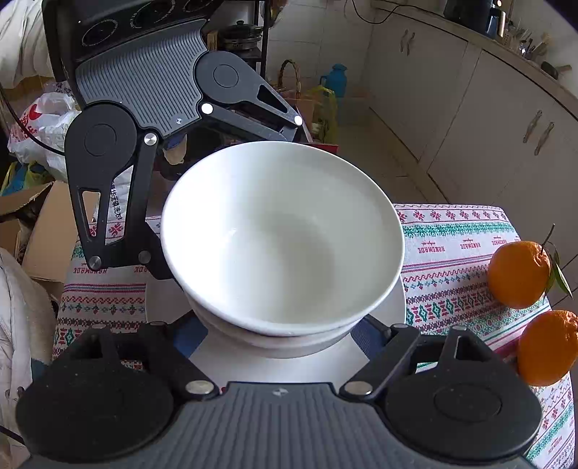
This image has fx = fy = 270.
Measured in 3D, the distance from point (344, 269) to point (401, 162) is 1404 mm.
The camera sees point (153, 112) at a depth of 120 mm.
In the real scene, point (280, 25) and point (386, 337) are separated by 1658 mm, point to point.
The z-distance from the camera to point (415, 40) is 899 mm.
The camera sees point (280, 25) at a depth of 1134 mm.
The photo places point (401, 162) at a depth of 1300 mm.
